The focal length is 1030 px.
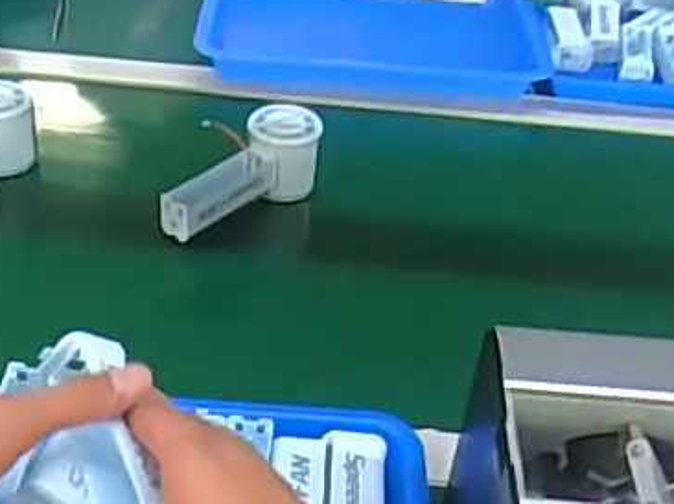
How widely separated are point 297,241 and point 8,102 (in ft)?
0.829

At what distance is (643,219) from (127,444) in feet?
2.489

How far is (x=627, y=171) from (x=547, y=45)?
151 mm

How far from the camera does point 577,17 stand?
1069mm

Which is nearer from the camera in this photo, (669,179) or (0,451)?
(0,451)

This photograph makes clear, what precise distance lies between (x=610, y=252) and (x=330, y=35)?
357 millimetres

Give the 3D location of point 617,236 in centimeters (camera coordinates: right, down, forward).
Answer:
(28.2, -1.5, 105.8)

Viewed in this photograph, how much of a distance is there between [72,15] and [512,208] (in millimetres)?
490

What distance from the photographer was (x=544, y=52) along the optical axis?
39.16 inches

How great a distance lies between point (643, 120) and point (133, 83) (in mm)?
485

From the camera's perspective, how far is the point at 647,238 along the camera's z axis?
3.454 ft

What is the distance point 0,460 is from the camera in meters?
0.373

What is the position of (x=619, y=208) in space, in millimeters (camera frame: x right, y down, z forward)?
(283, -43, 1056)

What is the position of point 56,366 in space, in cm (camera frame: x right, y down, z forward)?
(-12.6, 5.2, 45.4)

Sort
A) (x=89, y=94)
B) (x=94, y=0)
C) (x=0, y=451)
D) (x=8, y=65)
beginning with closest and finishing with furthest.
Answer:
(x=0, y=451), (x=8, y=65), (x=94, y=0), (x=89, y=94)

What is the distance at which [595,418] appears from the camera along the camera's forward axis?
0.459 meters

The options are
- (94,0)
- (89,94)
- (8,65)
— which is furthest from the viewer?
(89,94)

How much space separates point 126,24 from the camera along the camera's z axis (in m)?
1.056

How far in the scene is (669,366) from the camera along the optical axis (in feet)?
1.529

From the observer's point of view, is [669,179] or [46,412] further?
[669,179]

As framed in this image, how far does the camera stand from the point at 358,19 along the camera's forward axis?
1081 millimetres

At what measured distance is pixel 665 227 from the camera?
1050mm

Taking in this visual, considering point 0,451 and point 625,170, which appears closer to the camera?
point 0,451
